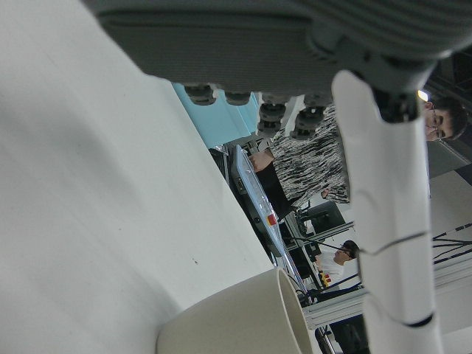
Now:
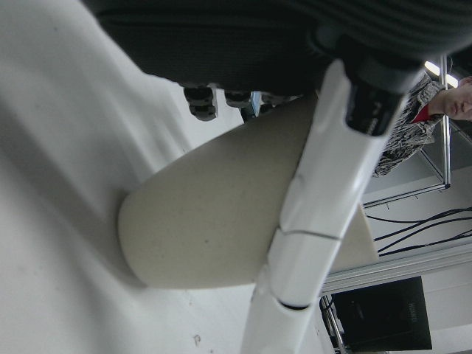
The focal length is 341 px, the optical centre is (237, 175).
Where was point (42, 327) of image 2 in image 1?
out of view
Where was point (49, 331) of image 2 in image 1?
out of view
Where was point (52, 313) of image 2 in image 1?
out of view
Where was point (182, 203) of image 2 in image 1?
[209, 341]
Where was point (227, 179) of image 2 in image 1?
[232, 329]
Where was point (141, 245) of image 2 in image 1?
out of view
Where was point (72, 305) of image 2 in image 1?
out of view
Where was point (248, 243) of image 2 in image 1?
out of view
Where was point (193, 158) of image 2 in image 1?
[212, 313]
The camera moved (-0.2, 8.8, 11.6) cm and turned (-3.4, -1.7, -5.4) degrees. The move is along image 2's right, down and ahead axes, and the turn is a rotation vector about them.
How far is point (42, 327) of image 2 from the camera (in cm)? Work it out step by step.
Match in image 1: out of view, so can't triangulate
Depth by eye ≈ 11.2 cm
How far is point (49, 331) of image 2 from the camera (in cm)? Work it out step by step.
Match in image 1: out of view, so can't triangulate
Depth by eye ≈ 11.4 cm
